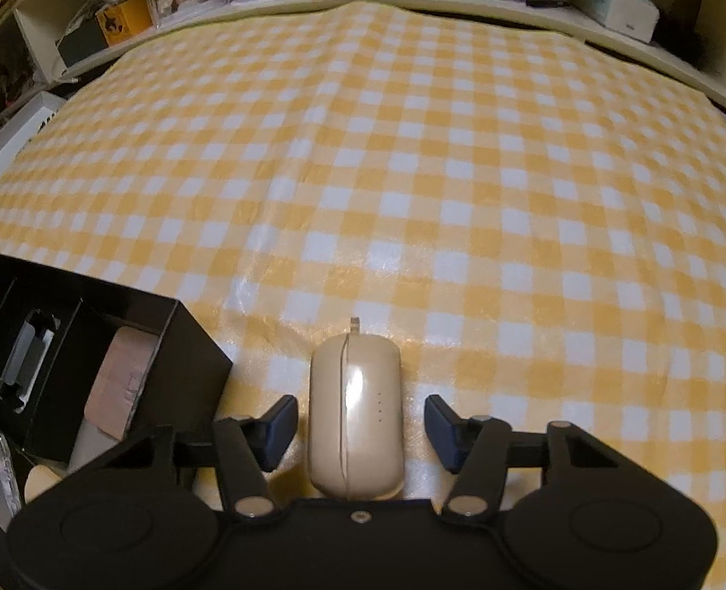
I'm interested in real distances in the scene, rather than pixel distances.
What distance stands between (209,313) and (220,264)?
33 mm

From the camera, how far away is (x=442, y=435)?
0.378 feet

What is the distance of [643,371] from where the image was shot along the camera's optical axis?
0.161 metres

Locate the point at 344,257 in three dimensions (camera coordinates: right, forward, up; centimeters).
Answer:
(-1.1, 21.3, 2.2)

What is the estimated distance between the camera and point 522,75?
291mm

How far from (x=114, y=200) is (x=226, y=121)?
120 mm

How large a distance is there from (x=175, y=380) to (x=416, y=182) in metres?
0.188

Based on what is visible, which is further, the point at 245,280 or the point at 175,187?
the point at 175,187

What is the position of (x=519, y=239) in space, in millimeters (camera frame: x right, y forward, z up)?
(96, 209, 35)

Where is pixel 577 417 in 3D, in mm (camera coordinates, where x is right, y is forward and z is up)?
(111, 158, -62)

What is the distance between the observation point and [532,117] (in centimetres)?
26.1

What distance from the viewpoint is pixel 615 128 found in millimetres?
250

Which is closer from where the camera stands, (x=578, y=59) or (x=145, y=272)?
(x=145, y=272)

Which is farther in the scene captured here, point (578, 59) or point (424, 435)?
point (578, 59)

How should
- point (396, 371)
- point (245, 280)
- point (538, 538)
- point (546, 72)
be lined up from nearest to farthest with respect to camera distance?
point (538, 538) → point (396, 371) → point (245, 280) → point (546, 72)

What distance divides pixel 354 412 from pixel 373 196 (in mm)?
146

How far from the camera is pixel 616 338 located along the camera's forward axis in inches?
6.80

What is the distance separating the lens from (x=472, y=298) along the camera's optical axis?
0.195 m

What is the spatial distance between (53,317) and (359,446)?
211 mm

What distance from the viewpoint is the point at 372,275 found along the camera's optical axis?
0.679 ft

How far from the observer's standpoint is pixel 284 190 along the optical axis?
239 millimetres

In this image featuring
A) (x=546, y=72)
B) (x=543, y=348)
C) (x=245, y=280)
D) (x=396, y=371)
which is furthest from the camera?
(x=546, y=72)

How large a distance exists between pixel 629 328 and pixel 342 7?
47.6 centimetres
